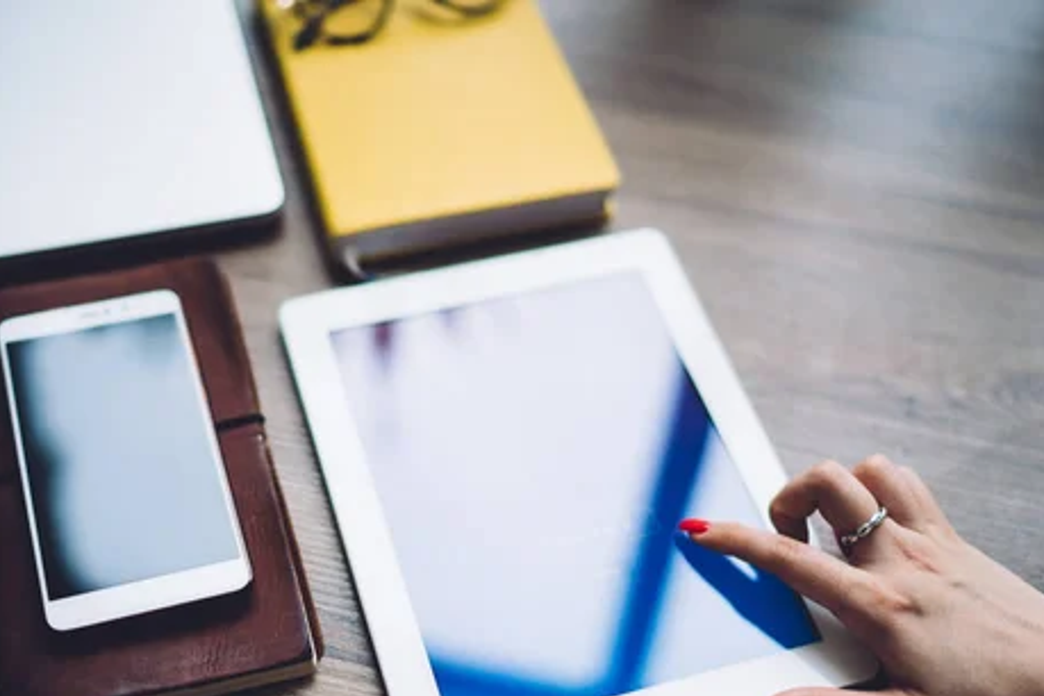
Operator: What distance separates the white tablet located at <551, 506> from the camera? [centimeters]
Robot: It's 73.2 cm away.
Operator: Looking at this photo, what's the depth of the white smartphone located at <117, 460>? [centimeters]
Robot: Somewhere near 70.6 cm.
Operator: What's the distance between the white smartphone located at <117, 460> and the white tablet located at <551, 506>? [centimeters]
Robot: Somewhere around 19.6 cm.
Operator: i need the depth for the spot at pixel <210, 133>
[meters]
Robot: 0.795 m from the camera.
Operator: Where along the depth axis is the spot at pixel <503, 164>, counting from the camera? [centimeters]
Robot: Looks like 80.0 cm.
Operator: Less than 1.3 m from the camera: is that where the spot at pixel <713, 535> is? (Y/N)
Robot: Y.
